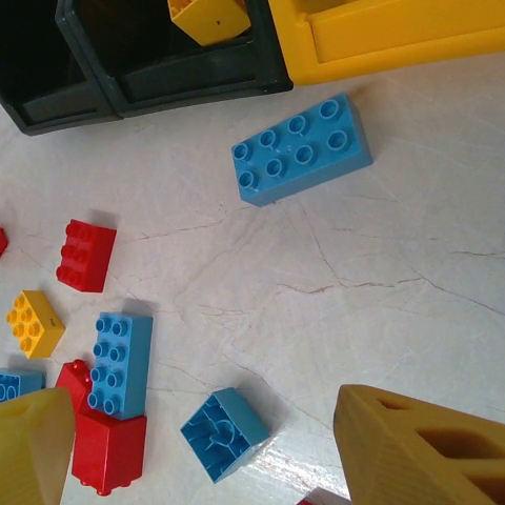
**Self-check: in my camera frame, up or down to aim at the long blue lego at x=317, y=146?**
up

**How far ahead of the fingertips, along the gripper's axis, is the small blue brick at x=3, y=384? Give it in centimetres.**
19.0 centimeters

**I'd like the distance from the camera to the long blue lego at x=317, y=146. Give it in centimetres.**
19.3 centimeters

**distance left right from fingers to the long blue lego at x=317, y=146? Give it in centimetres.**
right: 5.5 centimeters

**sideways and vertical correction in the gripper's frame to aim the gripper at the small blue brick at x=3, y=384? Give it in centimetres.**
left: 16.2 centimeters, then down: 17.6 centimeters

